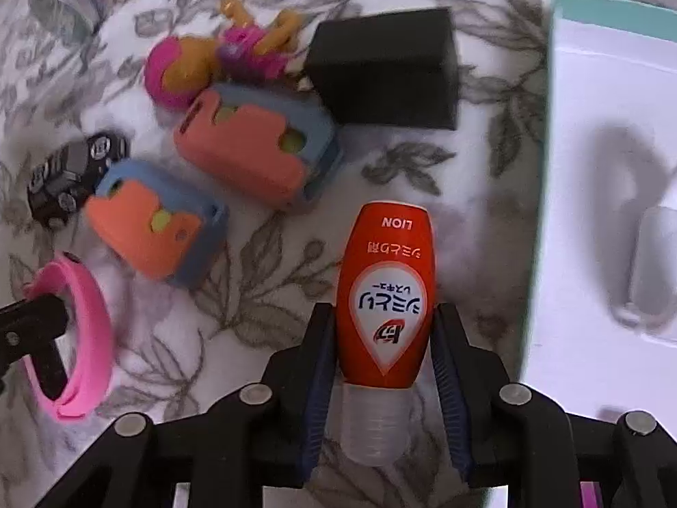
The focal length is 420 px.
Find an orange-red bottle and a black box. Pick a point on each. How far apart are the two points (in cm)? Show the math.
Orange-red bottle: pixel (389, 264), depth ≈ 11.3 cm
Black box: pixel (385, 67), depth ≈ 13.3 cm
Gap across the image ≈ 6.1 cm
Depth gap = 13.3 - 11.3 = 2.0 cm
Straight-line distance = √(gap across the image² + depth gap²) = √(6.1² + 2.0²) = 6.4 cm
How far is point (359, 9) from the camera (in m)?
0.20
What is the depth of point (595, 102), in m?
0.15
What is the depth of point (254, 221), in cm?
16.3
